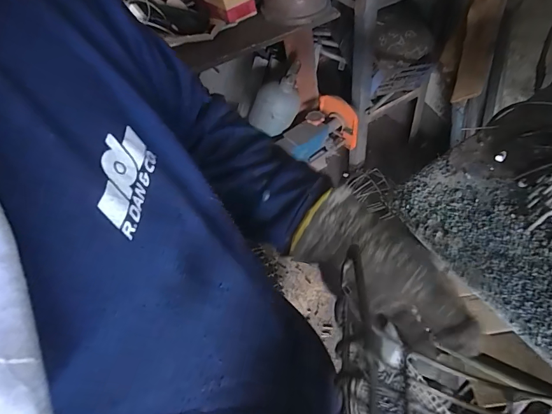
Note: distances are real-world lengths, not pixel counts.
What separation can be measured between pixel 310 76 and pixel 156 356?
1253 mm

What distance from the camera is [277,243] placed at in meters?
0.315

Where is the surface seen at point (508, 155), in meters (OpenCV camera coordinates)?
(0.350, -0.078, 0.499)

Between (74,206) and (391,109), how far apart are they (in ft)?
5.362

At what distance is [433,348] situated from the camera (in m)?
0.340

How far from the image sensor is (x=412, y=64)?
1.254 meters

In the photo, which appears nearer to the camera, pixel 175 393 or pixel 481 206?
pixel 175 393

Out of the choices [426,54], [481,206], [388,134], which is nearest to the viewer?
[481,206]

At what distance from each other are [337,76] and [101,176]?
1559mm

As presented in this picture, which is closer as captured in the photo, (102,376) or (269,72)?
(102,376)

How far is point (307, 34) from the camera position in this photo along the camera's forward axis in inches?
44.09

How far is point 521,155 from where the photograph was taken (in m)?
0.493

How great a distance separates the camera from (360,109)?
1.279 meters

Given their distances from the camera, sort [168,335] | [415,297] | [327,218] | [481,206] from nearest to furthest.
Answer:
[168,335] < [415,297] < [327,218] < [481,206]

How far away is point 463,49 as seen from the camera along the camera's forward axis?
1.033 metres

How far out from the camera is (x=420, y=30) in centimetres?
124.3

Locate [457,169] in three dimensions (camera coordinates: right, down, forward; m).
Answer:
(0.268, -0.057, 0.497)

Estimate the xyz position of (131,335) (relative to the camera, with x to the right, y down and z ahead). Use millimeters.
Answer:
(-68, 61, 188)

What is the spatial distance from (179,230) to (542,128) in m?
0.576

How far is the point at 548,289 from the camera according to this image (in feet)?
1.277

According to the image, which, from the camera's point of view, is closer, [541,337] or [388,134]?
[541,337]

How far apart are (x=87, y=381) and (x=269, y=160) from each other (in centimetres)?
20.3

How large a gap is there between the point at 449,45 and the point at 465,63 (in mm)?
83
